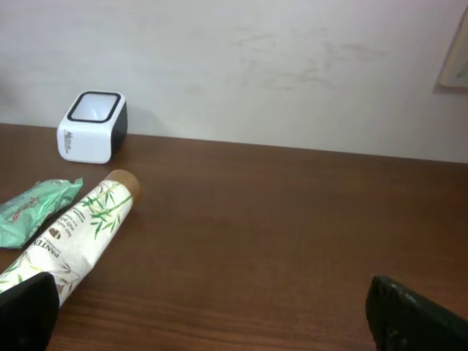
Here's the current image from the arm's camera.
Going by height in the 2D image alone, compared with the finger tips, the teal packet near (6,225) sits higher.
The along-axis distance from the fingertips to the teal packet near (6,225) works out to 199 mm.
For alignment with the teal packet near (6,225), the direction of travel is left.
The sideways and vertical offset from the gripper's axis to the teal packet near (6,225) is 212 mm left and 112 mm down.
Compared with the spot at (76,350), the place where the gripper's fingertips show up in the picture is higher.
